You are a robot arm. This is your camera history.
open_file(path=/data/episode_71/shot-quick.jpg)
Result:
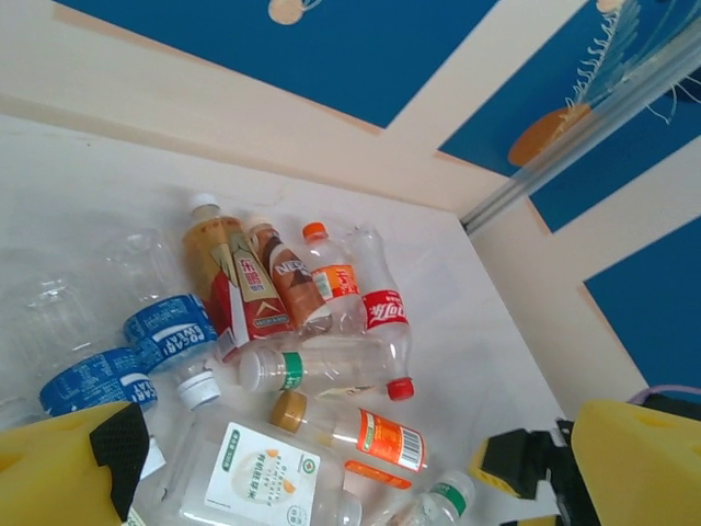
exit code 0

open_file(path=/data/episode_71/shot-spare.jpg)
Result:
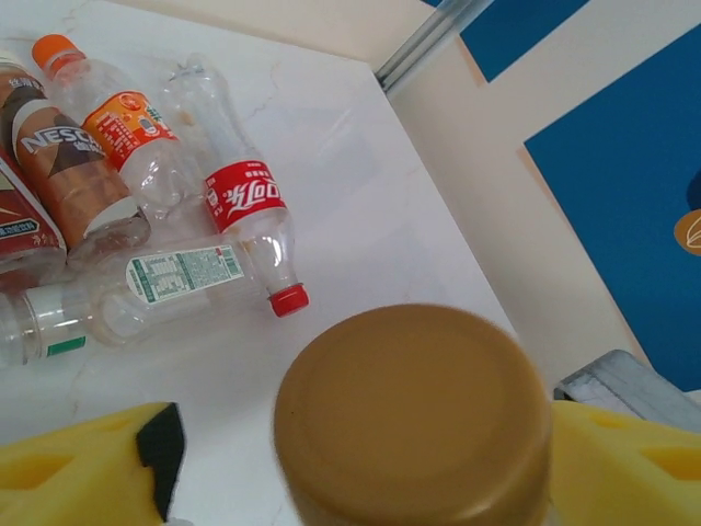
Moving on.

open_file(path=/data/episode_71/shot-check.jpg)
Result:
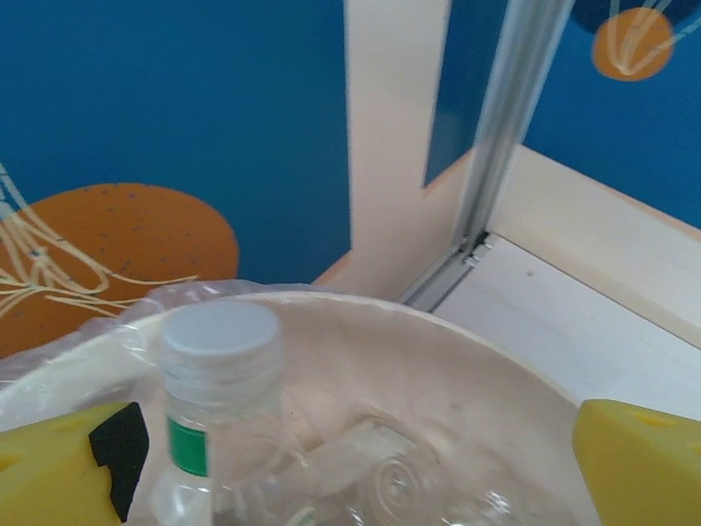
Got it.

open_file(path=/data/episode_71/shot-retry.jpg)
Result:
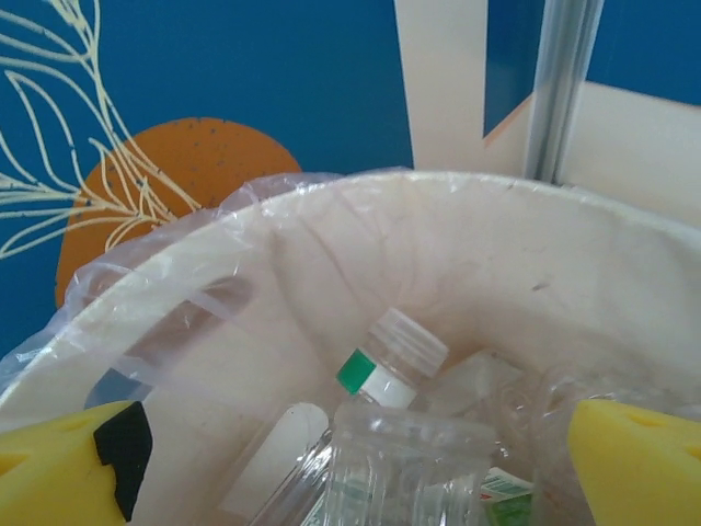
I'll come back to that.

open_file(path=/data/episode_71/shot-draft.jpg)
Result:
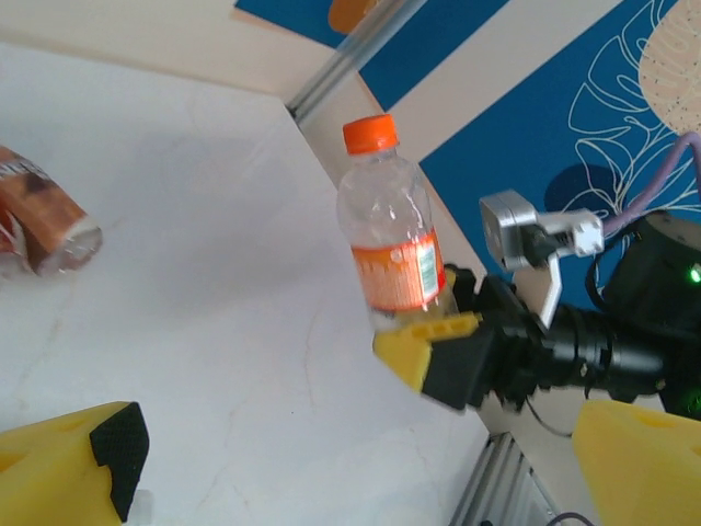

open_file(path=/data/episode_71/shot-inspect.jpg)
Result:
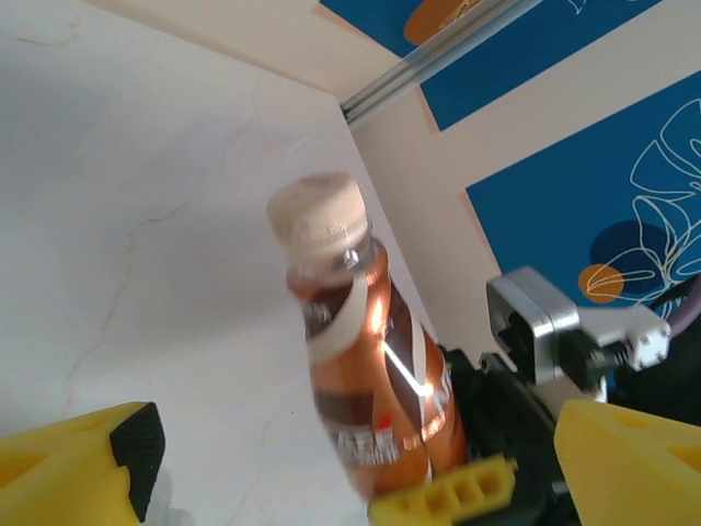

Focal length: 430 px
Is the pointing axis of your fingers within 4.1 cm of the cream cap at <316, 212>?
Yes.
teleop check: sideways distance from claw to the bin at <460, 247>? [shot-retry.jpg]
4.8 cm to the right.
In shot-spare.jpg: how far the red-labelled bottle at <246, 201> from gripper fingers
About 27.1 cm.
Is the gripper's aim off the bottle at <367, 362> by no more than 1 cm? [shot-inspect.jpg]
No.
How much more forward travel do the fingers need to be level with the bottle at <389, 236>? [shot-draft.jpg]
About 16.2 cm.
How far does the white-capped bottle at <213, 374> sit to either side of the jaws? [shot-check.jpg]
4.4 cm to the left.
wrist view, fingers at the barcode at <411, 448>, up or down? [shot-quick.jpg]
Down.
